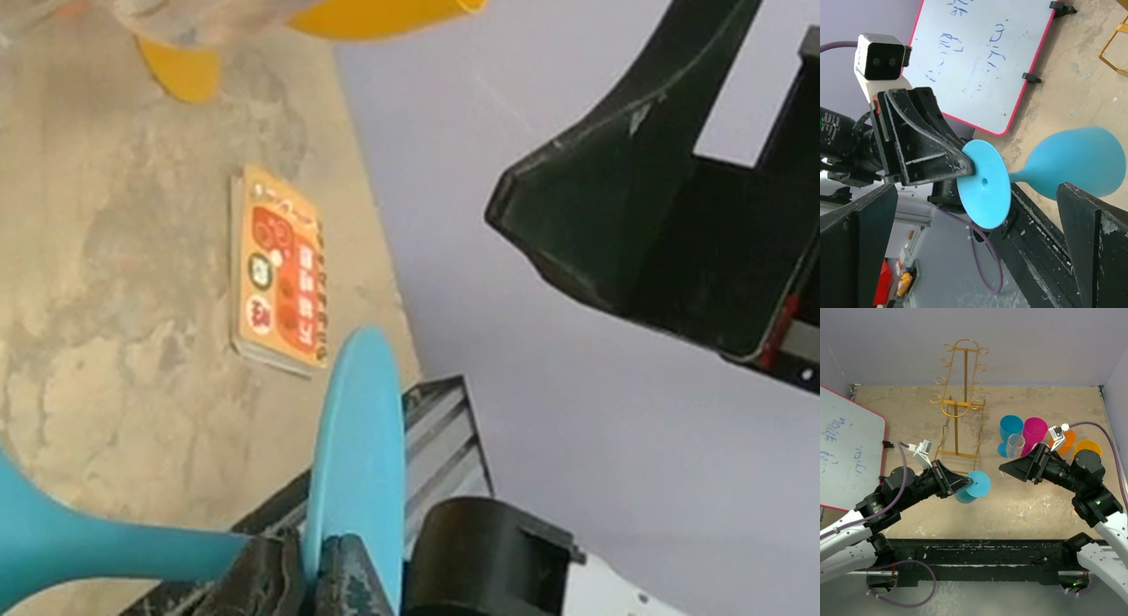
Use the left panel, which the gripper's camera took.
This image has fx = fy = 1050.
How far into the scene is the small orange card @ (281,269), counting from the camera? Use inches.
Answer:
24.0 inches
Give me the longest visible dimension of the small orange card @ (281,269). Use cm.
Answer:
11.3 centimeters
